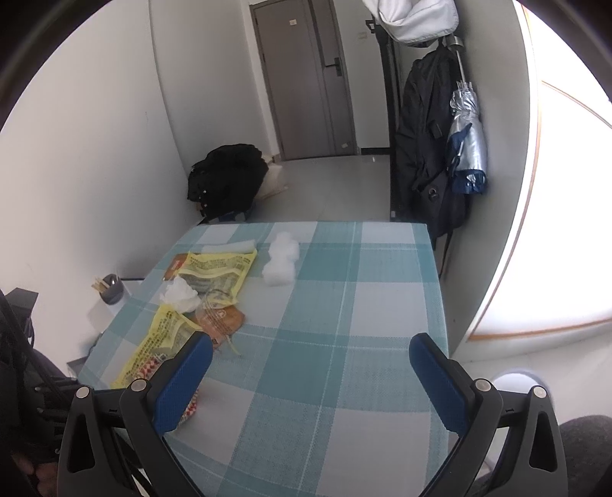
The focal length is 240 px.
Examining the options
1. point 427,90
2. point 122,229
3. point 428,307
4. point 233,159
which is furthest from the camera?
point 233,159

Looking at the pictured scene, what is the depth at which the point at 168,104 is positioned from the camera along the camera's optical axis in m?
0.929

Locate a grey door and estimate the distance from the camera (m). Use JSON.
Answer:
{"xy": [306, 84], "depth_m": 1.871}

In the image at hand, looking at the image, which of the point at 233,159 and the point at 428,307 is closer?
the point at 428,307

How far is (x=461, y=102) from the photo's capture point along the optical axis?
0.946 feet

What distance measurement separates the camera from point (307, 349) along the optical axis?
0.690 ft

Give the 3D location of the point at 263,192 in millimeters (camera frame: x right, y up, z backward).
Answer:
(-335, 504, -1547)

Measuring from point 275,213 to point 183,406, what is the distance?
55.75 inches

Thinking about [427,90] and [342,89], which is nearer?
[427,90]

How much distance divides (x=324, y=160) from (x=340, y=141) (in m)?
0.292

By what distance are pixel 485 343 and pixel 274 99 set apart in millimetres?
2653

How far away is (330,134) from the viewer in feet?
7.219

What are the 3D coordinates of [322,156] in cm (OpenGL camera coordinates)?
(11.6, 119.3, -237.5)

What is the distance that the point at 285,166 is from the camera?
2.252 metres

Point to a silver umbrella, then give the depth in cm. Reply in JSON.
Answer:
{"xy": [467, 142], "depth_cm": 30.4}

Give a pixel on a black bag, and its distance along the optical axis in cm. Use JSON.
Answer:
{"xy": [226, 180], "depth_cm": 107.1}

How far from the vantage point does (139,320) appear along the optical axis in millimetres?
268

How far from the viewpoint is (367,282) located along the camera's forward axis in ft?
0.857

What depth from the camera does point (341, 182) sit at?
1.663m

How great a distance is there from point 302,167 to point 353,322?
2166mm

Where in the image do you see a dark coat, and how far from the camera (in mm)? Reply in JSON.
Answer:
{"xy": [425, 153], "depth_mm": 398}
